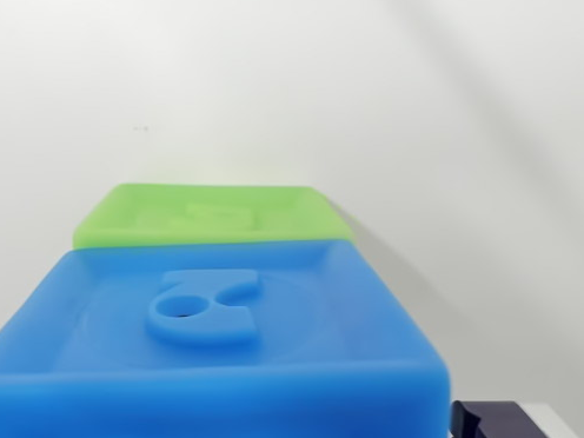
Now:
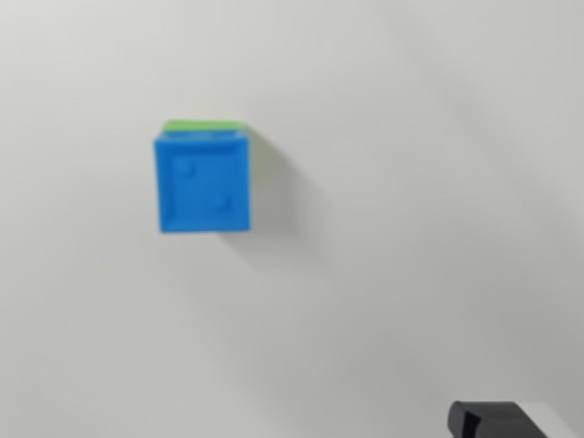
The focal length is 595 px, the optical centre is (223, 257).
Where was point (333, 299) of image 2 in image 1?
out of view
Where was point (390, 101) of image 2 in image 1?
out of view
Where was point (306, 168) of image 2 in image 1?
[479, 304]
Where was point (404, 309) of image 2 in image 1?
out of view
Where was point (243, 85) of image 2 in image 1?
[321, 87]
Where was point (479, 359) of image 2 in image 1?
out of view
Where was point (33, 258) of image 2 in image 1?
out of view
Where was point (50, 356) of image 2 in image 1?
out of view
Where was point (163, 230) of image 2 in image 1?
out of view
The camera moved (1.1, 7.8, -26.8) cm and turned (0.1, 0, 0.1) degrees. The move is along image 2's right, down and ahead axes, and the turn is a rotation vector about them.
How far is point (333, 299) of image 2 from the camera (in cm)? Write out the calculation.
Match in image 1: out of view, so can't triangulate
Depth by eye ≈ 46.5 cm
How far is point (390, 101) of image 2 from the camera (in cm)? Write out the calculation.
Match in image 1: out of view, so can't triangulate
Depth by eye ≈ 42.4 cm
